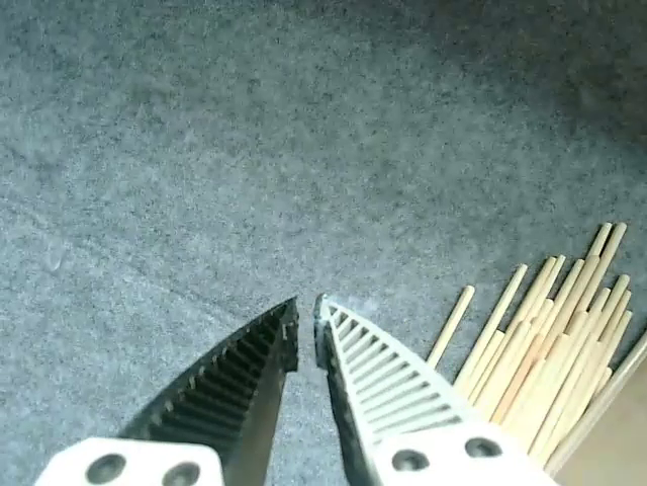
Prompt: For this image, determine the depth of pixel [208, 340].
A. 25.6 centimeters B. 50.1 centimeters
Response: A

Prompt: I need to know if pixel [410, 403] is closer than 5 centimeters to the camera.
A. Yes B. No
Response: B

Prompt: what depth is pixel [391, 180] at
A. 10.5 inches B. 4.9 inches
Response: A

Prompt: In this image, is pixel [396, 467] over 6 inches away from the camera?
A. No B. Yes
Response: A

